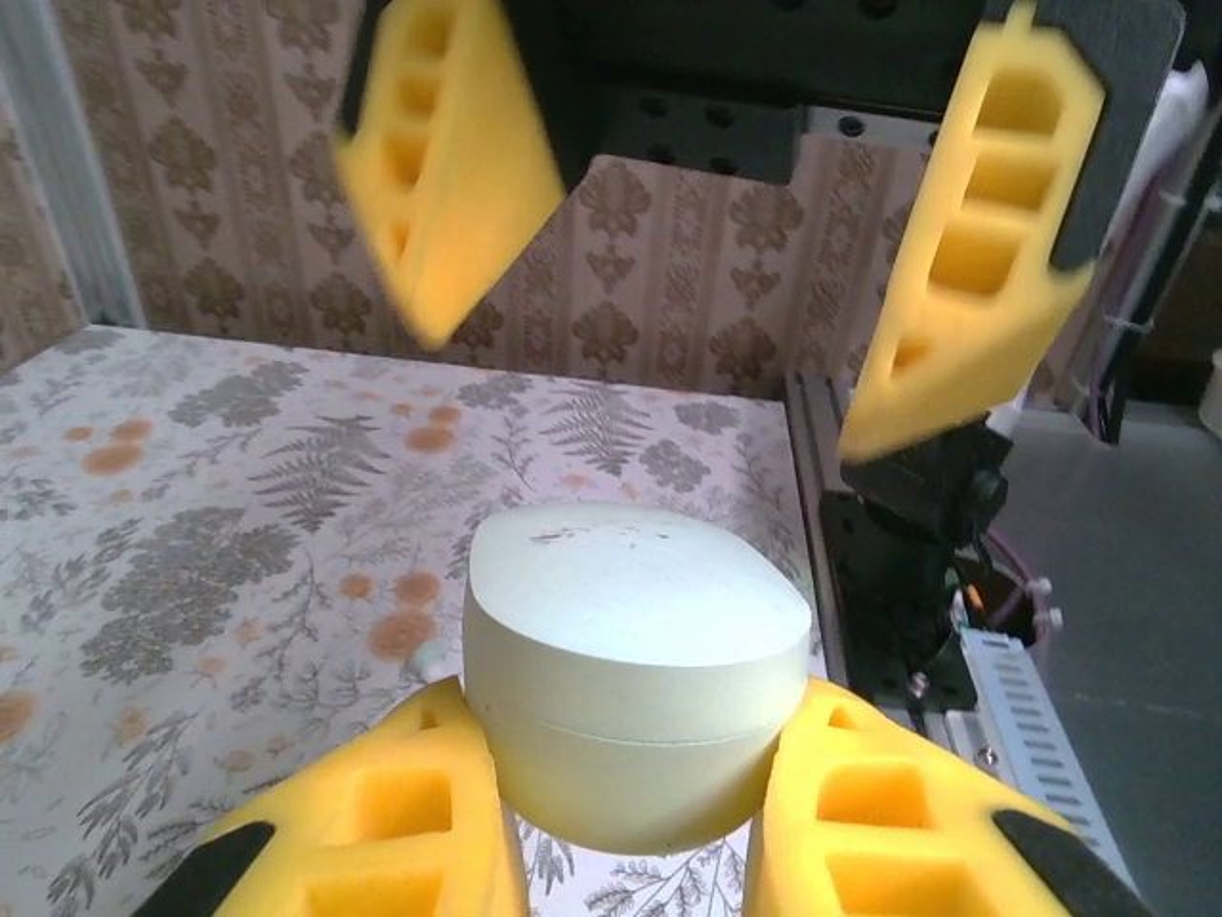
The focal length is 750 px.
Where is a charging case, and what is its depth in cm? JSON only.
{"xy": [638, 640], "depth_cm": 7.2}
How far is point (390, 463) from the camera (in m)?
0.59
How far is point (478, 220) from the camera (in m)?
0.15
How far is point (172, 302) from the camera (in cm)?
80.6
